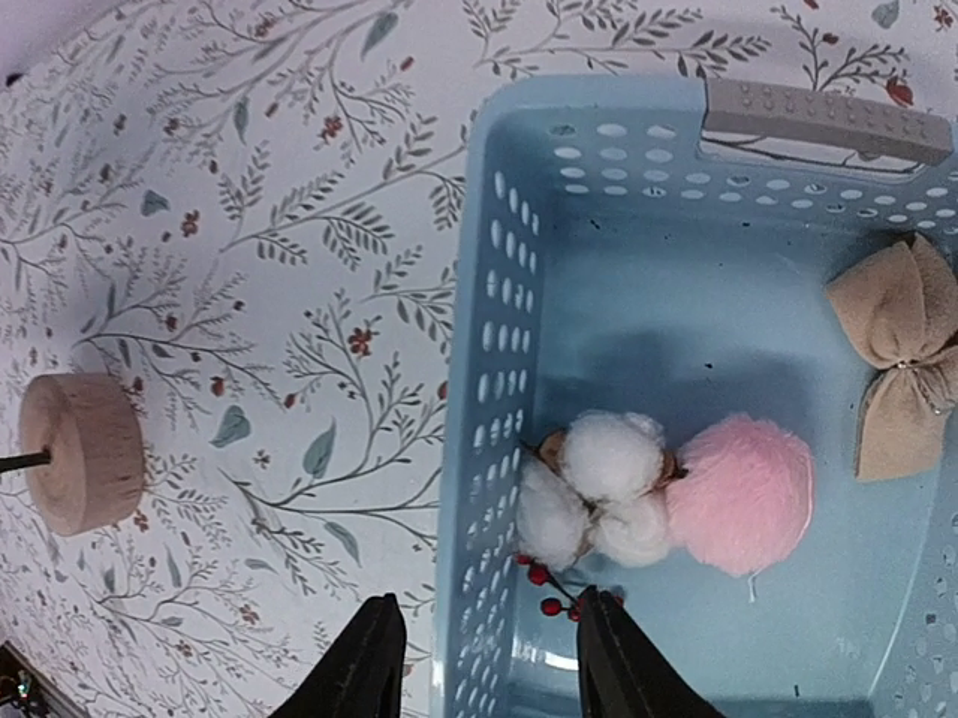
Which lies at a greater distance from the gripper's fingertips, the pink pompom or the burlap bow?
The burlap bow
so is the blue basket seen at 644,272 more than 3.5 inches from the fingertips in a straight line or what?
Yep
